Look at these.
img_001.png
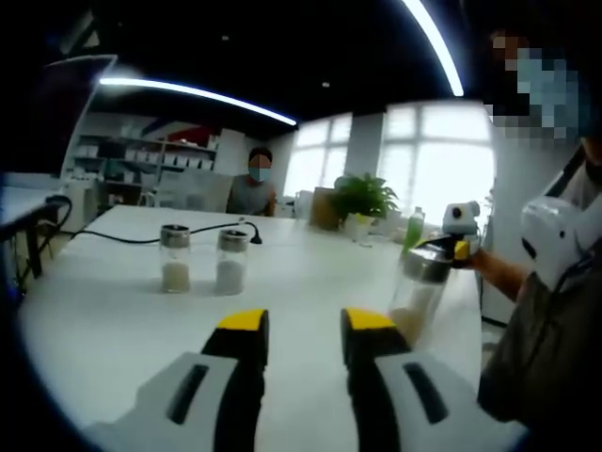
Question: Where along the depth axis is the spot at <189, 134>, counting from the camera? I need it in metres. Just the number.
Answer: 4.00

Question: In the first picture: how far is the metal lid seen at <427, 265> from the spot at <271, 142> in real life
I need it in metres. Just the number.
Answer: 5.58

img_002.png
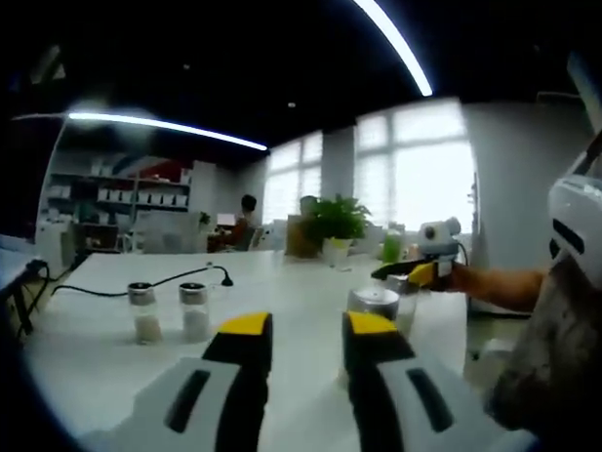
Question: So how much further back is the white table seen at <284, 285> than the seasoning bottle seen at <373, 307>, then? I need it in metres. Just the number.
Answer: 0.47

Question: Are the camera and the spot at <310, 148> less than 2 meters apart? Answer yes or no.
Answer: no

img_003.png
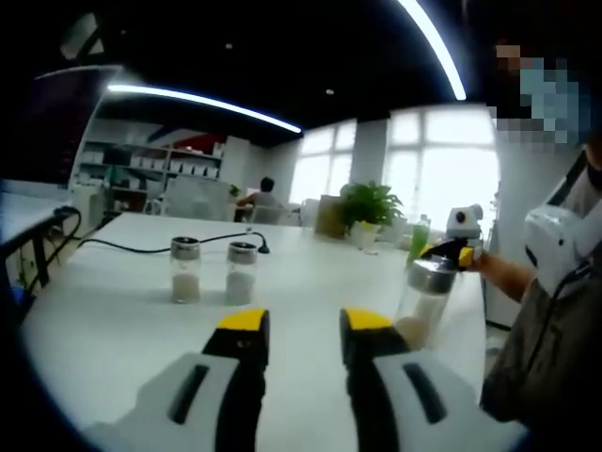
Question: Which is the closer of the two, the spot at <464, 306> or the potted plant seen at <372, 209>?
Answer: spot at <464, 306>

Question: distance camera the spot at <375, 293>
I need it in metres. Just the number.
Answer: 0.41

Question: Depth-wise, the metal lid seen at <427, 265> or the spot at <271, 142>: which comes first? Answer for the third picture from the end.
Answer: metal lid seen at <427, 265>

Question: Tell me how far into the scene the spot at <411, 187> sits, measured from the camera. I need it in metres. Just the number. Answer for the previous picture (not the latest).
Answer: 2.29

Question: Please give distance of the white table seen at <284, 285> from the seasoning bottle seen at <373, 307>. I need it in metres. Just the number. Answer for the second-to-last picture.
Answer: 0.50

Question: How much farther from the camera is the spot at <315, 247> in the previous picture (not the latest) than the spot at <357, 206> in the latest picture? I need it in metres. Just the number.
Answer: 0.17

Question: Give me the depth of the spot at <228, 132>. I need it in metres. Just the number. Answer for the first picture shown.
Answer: 4.65

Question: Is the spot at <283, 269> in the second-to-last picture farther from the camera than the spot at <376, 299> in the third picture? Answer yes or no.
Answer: yes

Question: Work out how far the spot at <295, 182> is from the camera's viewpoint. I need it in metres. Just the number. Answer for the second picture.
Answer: 3.89

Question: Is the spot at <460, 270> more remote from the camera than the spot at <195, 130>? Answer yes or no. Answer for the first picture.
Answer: no

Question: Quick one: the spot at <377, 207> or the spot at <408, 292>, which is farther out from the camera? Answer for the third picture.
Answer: spot at <377, 207>

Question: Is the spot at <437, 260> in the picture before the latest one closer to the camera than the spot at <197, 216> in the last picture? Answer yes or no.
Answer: yes

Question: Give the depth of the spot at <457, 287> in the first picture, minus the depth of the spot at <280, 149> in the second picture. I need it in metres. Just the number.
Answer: -3.84

